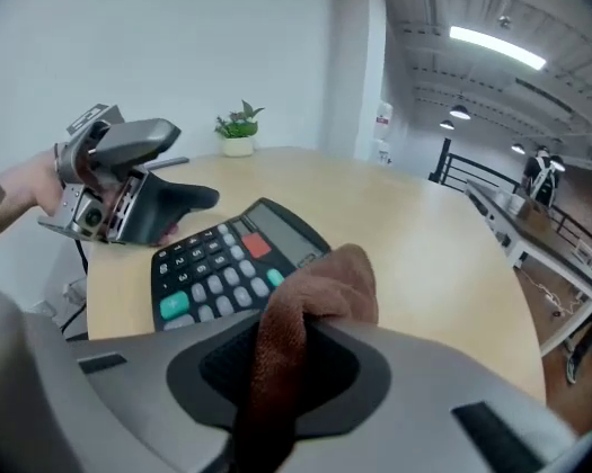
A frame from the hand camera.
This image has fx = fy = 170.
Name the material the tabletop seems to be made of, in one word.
Wood
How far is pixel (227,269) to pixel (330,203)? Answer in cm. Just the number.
25.4
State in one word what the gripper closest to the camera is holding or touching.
Cloth
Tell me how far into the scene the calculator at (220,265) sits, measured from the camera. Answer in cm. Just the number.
14.7
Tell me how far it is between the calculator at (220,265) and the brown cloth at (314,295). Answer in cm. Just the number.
9.5
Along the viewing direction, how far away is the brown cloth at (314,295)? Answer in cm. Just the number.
9.5
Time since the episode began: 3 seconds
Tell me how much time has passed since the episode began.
3 seconds have passed since the episode began.
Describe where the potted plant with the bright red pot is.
The plant's pot is white, not red, and it sits at the far edge of the table near the wall.
